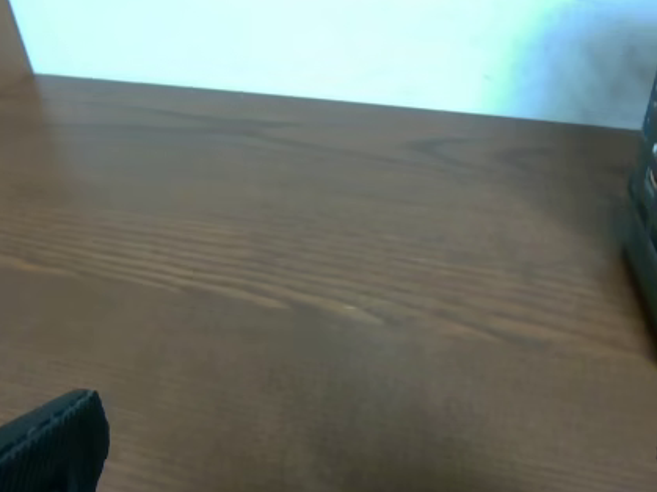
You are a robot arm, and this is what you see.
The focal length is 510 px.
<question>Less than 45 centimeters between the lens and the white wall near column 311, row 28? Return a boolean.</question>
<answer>False</answer>
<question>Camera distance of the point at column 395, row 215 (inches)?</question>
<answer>17 inches or so.</answer>
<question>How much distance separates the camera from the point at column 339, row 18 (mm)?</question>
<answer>Roughly 560 millimeters from the viewpoint.</answer>
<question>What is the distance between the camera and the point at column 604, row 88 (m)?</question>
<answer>0.54 meters.</answer>
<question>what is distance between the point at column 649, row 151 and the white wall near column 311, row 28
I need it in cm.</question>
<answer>Best guess: 38 centimeters.</answer>
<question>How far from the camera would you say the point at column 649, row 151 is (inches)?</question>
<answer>14 inches.</answer>
